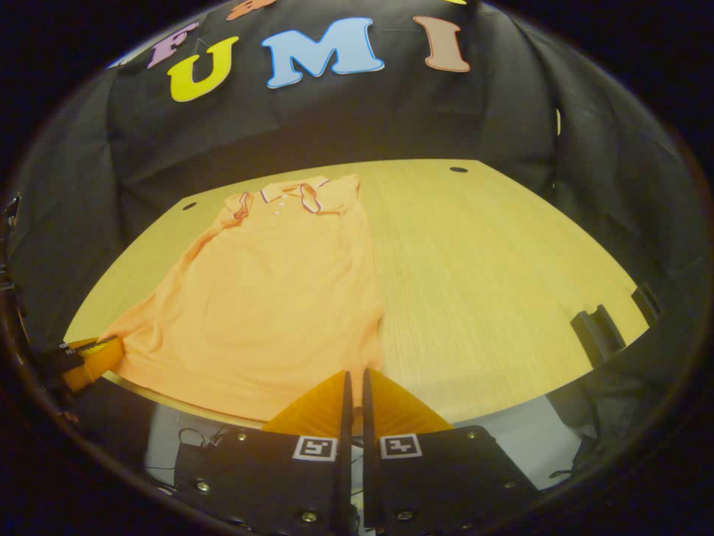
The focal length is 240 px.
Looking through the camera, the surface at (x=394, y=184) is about 520 millimeters away.
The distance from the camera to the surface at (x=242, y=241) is 381 millimeters.
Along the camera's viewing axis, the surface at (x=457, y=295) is 250 millimeters out.
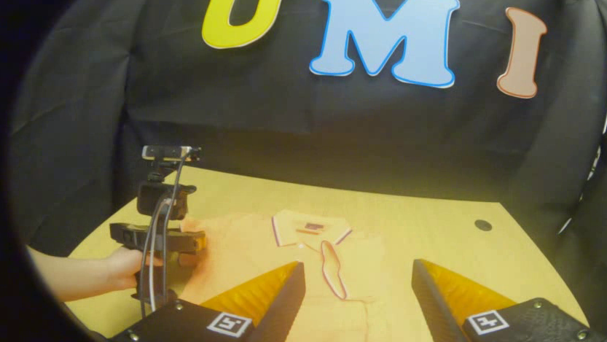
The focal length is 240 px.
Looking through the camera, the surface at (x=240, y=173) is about 743 millimeters away.
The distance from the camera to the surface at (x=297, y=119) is 608 millimeters.
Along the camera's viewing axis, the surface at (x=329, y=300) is 326 millimeters out.
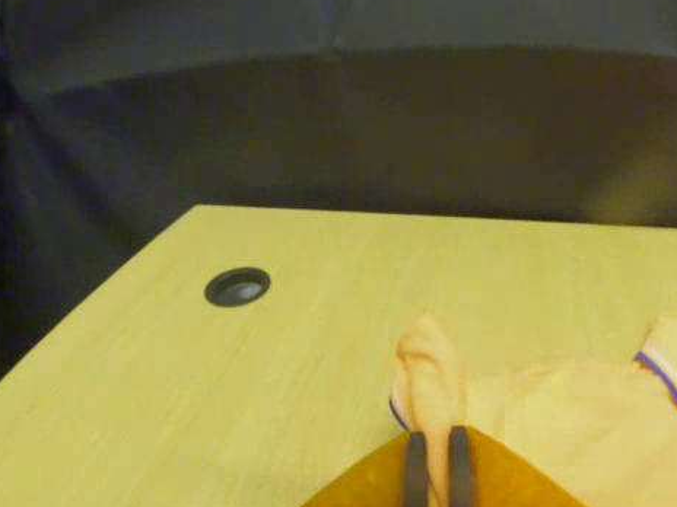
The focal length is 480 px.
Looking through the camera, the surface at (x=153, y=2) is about 400 millimeters away.
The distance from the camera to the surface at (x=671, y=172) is 309 millimeters.
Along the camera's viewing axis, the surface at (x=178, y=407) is 259 millimeters out.
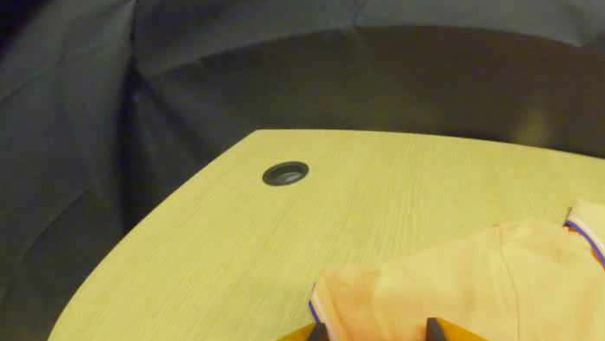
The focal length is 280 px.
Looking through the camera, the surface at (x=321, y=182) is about 282 millimeters away.
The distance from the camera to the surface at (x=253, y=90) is 448 millimeters.
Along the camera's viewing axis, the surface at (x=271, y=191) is 284 millimeters out.
